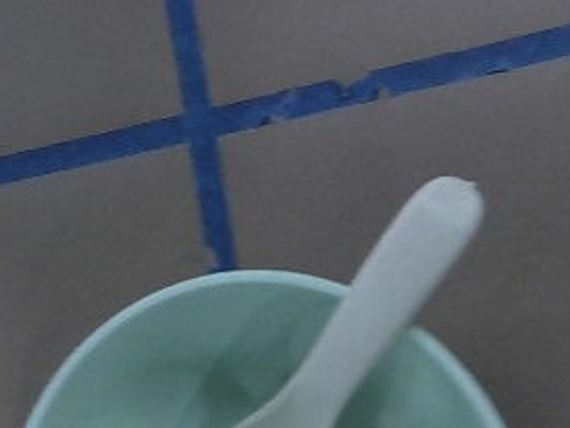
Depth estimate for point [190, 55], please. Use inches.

Approx. 13in

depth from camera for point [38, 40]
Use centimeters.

Approx. 34cm

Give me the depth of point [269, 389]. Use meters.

Approx. 0.29m

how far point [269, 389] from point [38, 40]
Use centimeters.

Approx. 15cm

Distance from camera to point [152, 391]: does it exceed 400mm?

No

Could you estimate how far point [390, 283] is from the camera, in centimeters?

Approx. 24cm

